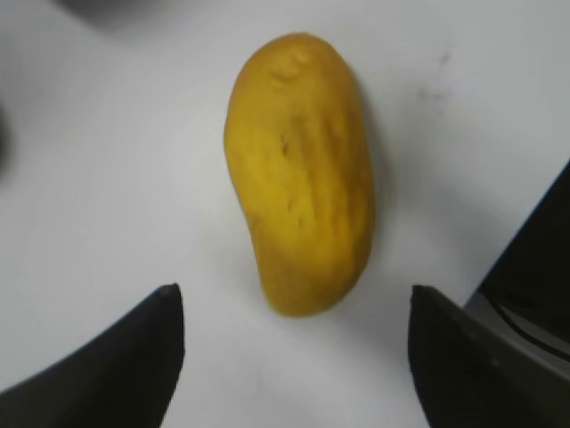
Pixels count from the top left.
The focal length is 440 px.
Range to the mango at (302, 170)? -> about 158 millimeters
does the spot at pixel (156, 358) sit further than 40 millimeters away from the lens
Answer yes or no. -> yes
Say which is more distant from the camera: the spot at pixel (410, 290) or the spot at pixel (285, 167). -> the spot at pixel (410, 290)
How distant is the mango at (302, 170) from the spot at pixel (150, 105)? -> about 98 millimeters
